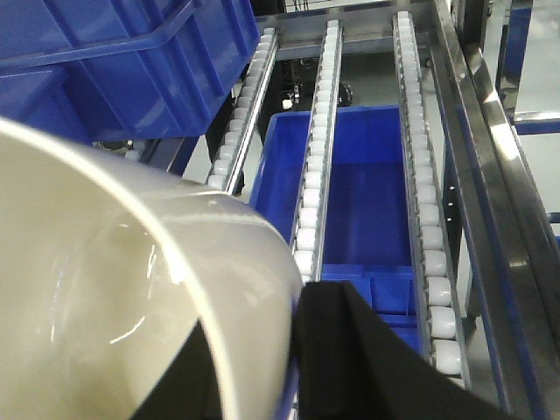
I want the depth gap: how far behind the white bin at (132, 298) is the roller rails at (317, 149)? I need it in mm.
approximately 502 mm
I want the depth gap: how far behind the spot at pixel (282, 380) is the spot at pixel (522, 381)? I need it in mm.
approximately 271 mm
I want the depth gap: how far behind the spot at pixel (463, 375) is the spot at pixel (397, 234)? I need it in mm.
approximately 585 mm
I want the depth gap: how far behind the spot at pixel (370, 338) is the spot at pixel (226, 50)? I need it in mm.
approximately 674 mm
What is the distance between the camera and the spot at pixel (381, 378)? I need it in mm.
approximately 75 mm
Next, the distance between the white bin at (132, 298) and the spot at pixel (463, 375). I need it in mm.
approximately 341 mm
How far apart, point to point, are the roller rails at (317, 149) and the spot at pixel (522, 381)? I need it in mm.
approximately 406 mm
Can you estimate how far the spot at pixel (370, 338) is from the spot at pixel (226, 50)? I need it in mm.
approximately 740 mm
